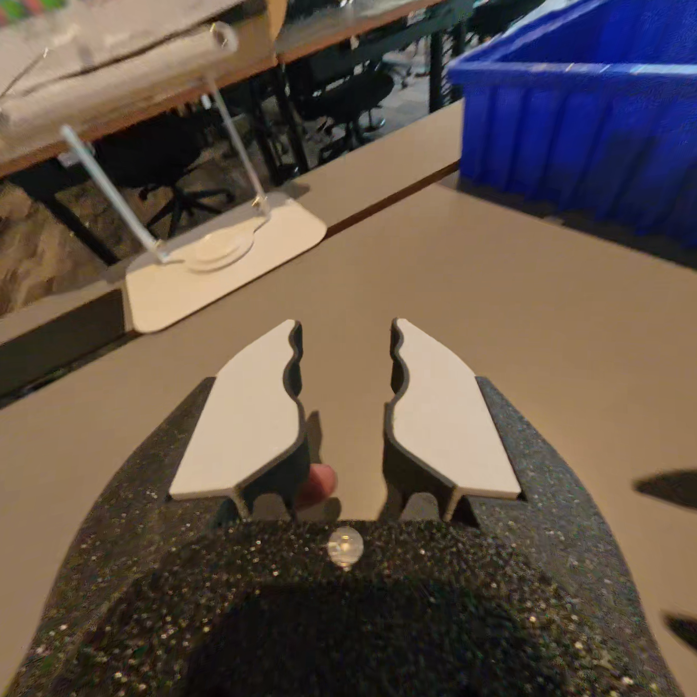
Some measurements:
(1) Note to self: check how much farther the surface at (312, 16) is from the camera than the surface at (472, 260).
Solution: 141 centimeters
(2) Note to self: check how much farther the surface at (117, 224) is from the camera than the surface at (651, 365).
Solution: 226 centimeters
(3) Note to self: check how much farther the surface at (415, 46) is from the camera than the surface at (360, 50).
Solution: 226 centimeters
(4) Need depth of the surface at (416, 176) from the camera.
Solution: 37 centimeters
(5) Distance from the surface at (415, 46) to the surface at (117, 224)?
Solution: 397 centimeters
